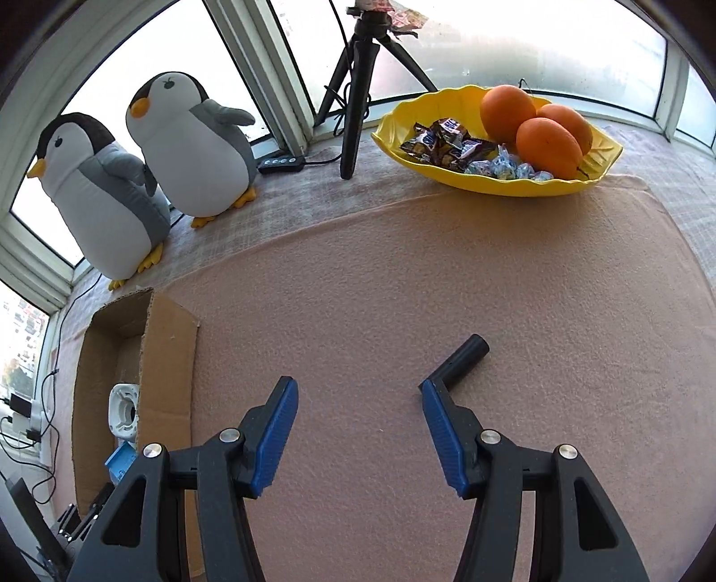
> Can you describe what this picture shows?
Two black gripper jaws with blue pads are over a pinkish-brown cloth with a black cylinder on it, with a cardboard box, two plush toys, a tripod and a yellow dish of orange fruit and wrapped candies around it near the windows.
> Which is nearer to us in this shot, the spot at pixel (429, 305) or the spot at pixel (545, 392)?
spot at pixel (545, 392)
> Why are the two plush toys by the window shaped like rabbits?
They aren't rabbits; the two plush toys are penguins.
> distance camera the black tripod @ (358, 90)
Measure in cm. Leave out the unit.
21.3
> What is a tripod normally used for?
A tripod is normally used to hold a camera or other device steady.
